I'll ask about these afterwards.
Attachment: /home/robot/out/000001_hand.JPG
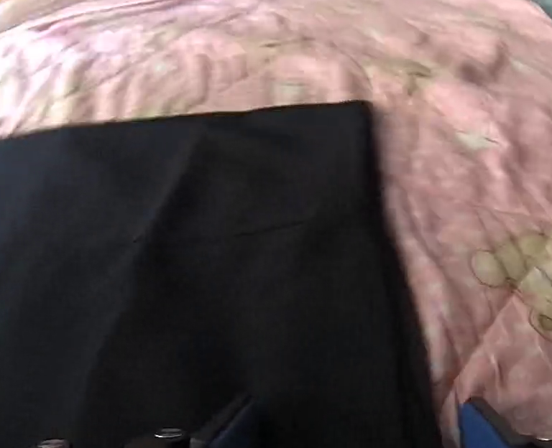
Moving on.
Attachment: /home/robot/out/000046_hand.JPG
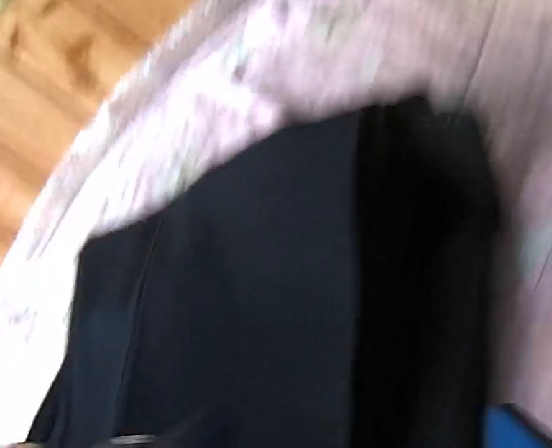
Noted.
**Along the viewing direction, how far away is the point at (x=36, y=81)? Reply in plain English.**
Depth: 50.7 cm.

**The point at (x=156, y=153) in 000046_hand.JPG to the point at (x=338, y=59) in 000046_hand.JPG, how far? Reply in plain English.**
Straight line: 20.2 cm.

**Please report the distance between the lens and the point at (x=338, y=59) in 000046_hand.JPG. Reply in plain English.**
That's 34.1 cm.

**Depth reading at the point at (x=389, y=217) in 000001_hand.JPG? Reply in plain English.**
About 22.4 cm.

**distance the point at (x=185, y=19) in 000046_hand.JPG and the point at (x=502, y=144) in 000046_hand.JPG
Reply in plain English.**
38.2 cm

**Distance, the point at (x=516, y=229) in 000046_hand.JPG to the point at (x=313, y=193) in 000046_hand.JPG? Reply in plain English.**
Estimated: 7.8 cm.

